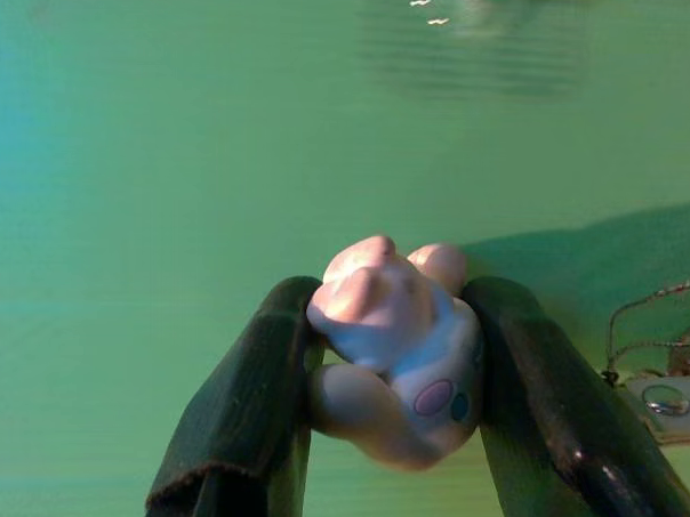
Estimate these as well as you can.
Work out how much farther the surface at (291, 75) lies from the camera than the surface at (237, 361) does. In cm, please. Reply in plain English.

My estimate is 3.2 cm.

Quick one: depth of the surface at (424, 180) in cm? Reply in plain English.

Around 10.5 cm.

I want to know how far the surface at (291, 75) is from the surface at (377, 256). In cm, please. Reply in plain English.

Looks like 4.7 cm.

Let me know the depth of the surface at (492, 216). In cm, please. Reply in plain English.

Somewhere near 10.7 cm.

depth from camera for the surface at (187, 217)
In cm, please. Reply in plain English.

Its depth is about 10.7 cm.

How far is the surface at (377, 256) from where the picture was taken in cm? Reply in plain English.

8.3 cm.

